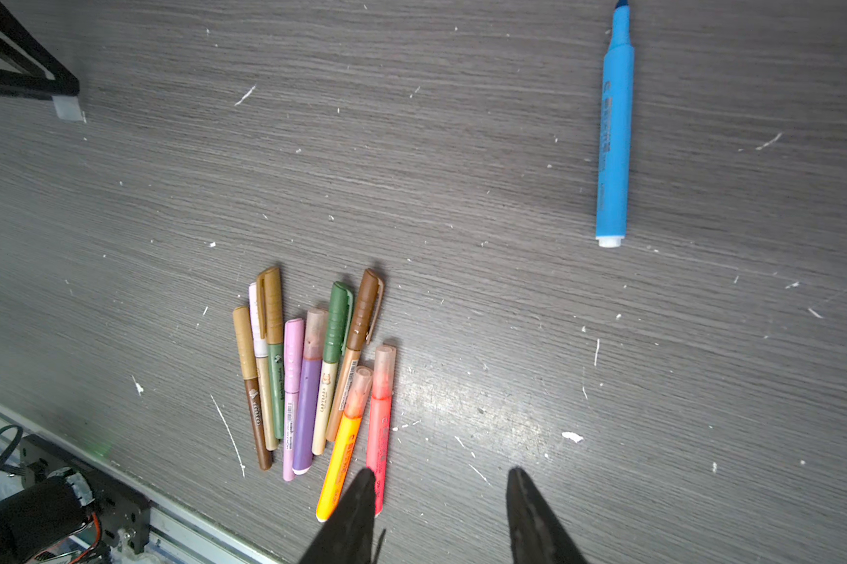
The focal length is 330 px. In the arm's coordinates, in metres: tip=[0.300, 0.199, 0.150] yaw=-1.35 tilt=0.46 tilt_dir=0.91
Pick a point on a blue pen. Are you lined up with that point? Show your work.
Blue pen: pixel (615, 142)
Going straight down, the gripper lands at: (513, 352)
Gap right in the image ~ 0.055 m
Gap up in the image ~ 0.120 m
Image right, in the arm's axes = (cos(yaw), sin(yaw)) = (cos(-1.35), sin(-1.35)) = (0.219, -0.976)
Image up, in the arm's axes = (-sin(yaw), cos(yaw)) = (0.976, 0.219)
Move = gap right * image right + gap up * image up = 0.055 * (0.219, -0.976) + 0.120 * (0.976, 0.219) = (0.129, -0.027) m
New position = tip + move = (0.300, 0.199) + (0.129, -0.027) = (0.429, 0.172) m
Length of the move = sqrt(0.129**2 + (-0.027)**2) = 0.132 m
Lined up (within 0.02 m)? 0.132 >= 0.02, so no
